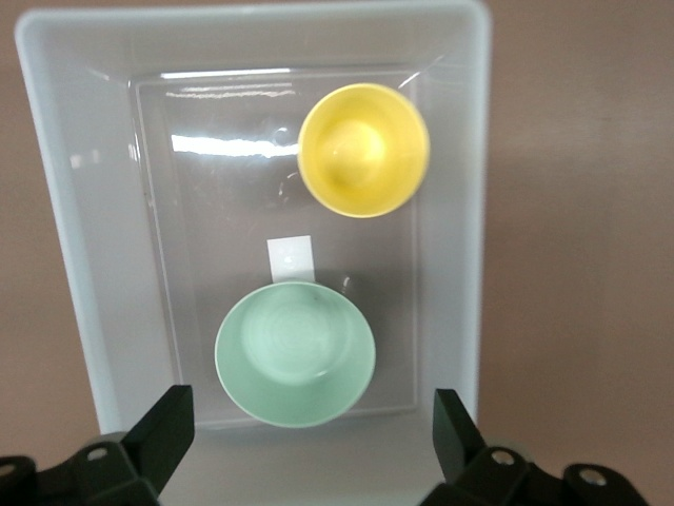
Prompt: fingertips to the yellow cup under 4 inches?
Response: nope

Prompt: What's the approach-axis offset to the small white label from the fingertips?
Response: 7.1 inches

Prompt: How much space is there between your fingertips and the pale mint-green bowl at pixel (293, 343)?
Response: 7.6 inches

Prompt: In which direction and by how much should the end effector translate sideways to align with the small white label?
Response: 1.2 inches to the left

